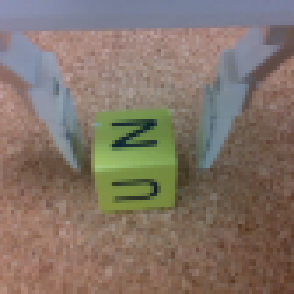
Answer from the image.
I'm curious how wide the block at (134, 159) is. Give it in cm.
3.5 cm

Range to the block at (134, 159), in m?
0.153 m

